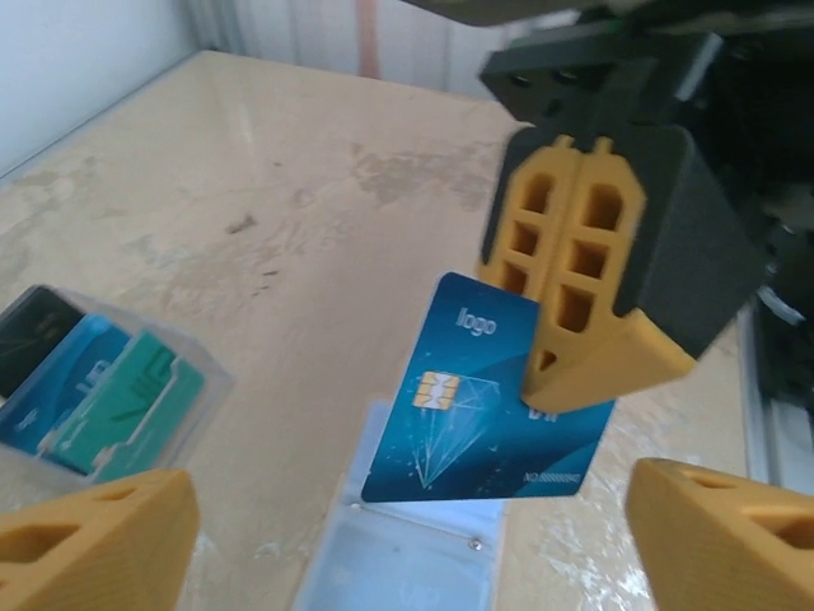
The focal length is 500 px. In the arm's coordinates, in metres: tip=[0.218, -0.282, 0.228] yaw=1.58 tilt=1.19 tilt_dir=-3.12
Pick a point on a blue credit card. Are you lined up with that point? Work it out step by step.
Blue credit card: at (462, 438)
Going straight down, the gripper lands: below the picture
Gap right in the picture ≈ 0.013 m
Gap up in the picture ≈ 0.019 m
Picture right, in the arm's axes = (cos(yaw), sin(yaw)) = (cos(1.58), sin(1.58)) = (-0.009, 1.000)
Picture up, in the arm's axes = (-sin(yaw), cos(yaw)) = (-1.000, -0.009)
Move = gap right × picture right + gap up × picture up = 0.013 × (-0.009, 1.000) + 0.019 × (-1.000, -0.009) = (-0.019, 0.013) m
New position = tip + move = (0.218, -0.282) + (-0.019, 0.013) = (0.199, -0.269) m
Length of the move = √((-0.019)² + 0.013²) = 0.023 m
Lined up (within 0.02 m)? 0.023 ≥ 0.02, so no
